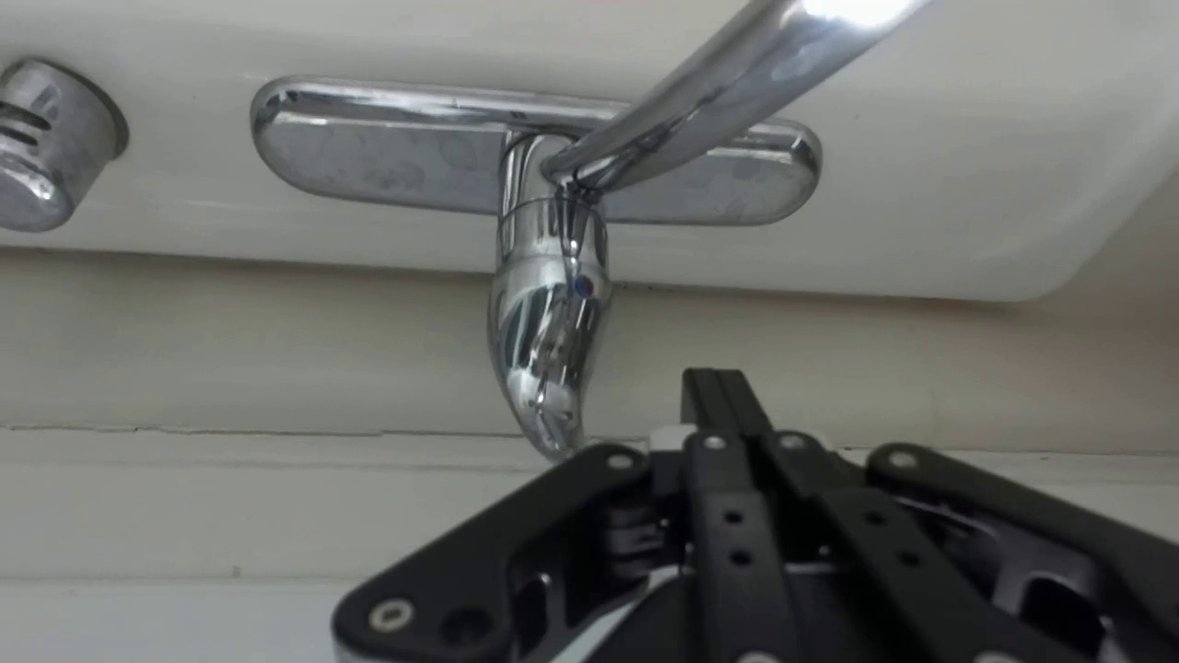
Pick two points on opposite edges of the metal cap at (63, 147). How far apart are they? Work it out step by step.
Real span ≈ 6.4 cm
Opposite edges: (63, 70), (63, 223)
Apparent span = 223 - 70 = 153 px
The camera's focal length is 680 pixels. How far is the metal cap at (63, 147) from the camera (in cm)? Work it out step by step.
Distance from the camera = focal length · real span / apparent span = 680 · 6.4 / 153 = 28.4 cm
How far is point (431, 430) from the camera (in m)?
0.350
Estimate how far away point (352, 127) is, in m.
0.294
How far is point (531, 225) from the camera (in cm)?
25.2
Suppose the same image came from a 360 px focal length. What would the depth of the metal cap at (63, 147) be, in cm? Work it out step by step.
Distance from the camera = focal length · real span / apparent span = 360 · 6.4 / 153 = 15.1 cm
